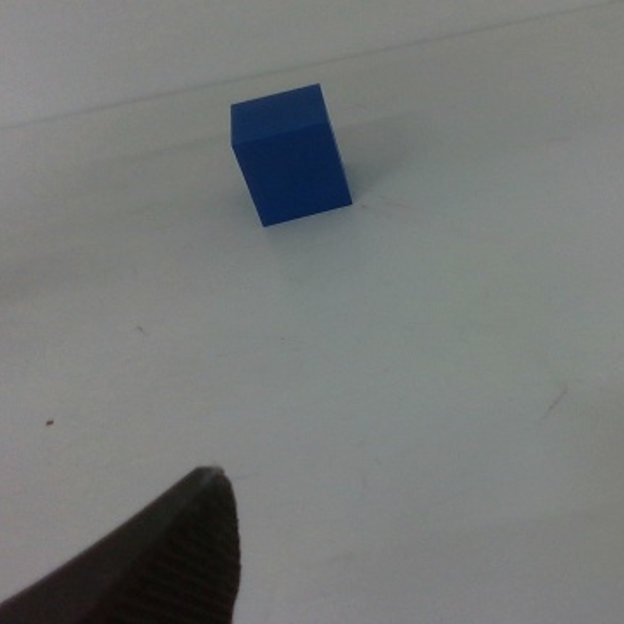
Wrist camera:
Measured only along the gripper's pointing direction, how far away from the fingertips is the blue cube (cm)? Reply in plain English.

31cm in the pointing direction.

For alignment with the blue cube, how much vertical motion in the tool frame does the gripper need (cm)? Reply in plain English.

1cm up in the wrist view.

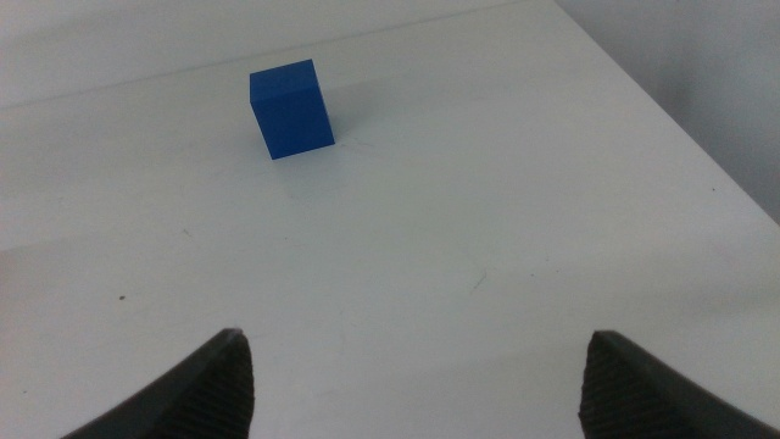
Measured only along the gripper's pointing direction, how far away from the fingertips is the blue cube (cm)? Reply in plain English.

31cm in the pointing direction.

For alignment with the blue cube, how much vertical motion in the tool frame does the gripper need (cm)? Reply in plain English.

1cm up in the wrist view.

